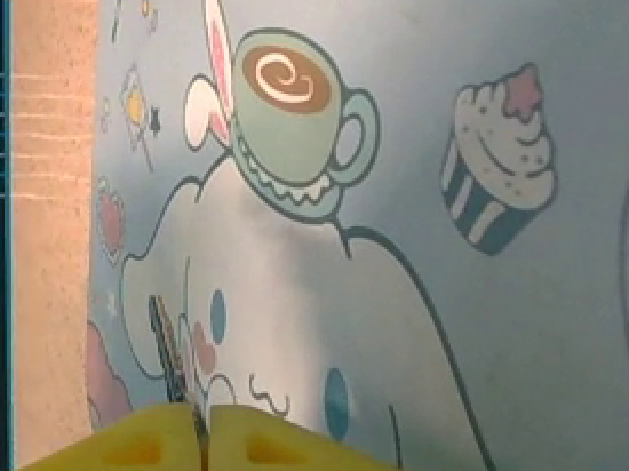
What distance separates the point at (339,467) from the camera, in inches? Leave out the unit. 3.2
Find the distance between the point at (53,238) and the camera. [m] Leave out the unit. 0.565
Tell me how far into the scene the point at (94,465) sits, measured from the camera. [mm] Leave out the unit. 78
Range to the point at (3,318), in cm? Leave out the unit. 77.2
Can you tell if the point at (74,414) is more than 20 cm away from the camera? Yes
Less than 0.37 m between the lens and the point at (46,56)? No
